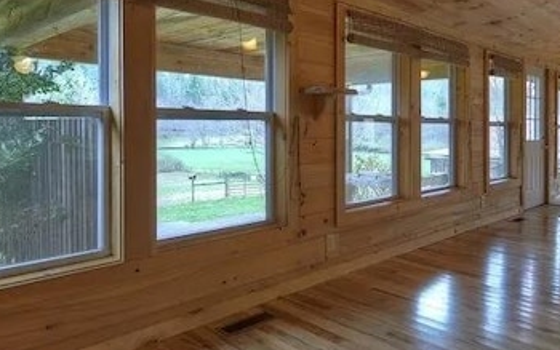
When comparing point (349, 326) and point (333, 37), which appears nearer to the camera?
point (349, 326)

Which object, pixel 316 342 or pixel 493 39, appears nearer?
pixel 316 342

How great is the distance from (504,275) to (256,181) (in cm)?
197

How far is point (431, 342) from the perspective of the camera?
254cm

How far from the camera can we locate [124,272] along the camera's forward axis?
2.72 meters

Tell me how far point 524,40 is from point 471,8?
1609 mm

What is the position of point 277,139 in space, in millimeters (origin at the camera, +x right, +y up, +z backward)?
(-2, 243, -3354)

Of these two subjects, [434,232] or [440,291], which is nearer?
[440,291]

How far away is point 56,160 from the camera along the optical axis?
8.44 feet

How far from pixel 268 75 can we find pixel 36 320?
184 centimetres

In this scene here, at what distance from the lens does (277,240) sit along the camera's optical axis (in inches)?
132

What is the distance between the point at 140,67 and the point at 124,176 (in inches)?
22.3

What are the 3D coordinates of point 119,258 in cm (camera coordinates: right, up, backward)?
(-78, -41, -270)

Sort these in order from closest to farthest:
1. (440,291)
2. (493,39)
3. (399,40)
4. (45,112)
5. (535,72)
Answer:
(45,112)
(440,291)
(399,40)
(493,39)
(535,72)

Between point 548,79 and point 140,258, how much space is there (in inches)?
239

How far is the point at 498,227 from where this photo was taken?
5200mm

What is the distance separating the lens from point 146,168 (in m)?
2.76

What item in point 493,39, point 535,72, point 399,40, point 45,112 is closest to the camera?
point 45,112

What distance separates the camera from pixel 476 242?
15.1 feet

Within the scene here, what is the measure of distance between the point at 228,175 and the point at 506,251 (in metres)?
2.63

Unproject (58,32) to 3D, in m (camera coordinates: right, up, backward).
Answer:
(-1.05, 0.70, -2.56)

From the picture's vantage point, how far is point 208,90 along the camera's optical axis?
3.08 m

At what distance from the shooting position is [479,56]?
504 centimetres
